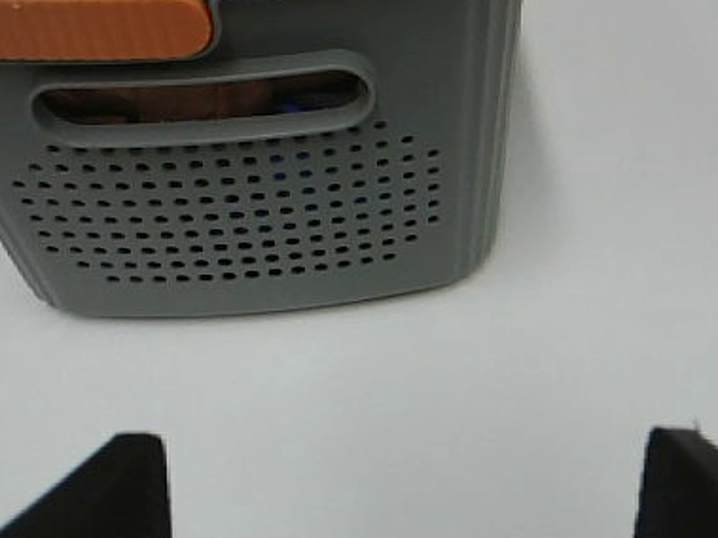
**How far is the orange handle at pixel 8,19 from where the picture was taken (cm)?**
Approx. 30.2 centimetres

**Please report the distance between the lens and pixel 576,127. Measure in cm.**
Approx. 52.1 centimetres

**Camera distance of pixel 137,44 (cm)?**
Approx. 30.4 centimetres

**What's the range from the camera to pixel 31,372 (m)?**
Approx. 0.443 metres

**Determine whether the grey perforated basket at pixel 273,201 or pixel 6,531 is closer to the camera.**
Pixel 6,531

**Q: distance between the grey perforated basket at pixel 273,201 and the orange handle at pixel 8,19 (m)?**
Approx. 0.122 metres

